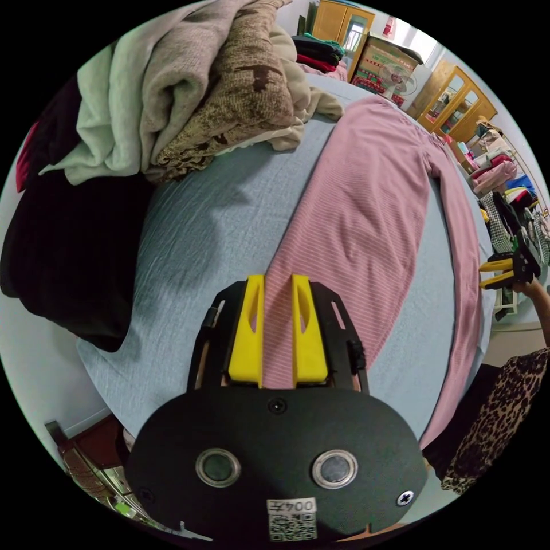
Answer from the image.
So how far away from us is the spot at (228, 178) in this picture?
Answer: around 207 millimetres
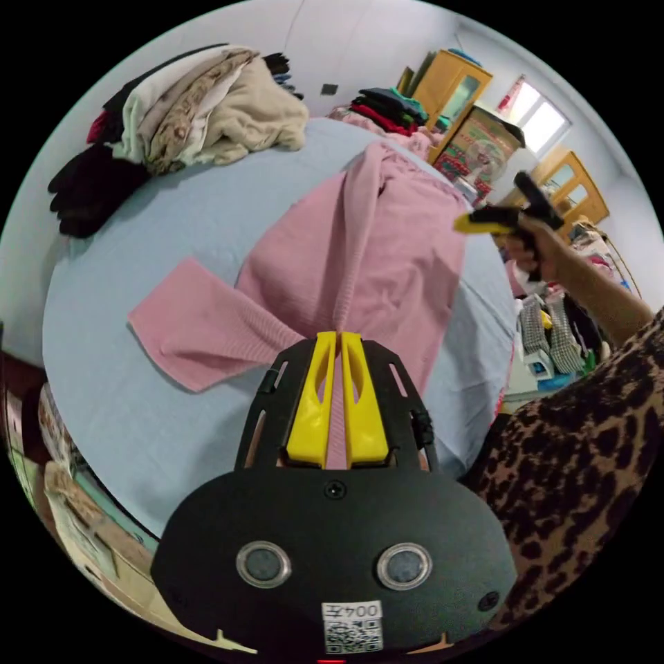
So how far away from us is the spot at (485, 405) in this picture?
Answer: around 286 millimetres
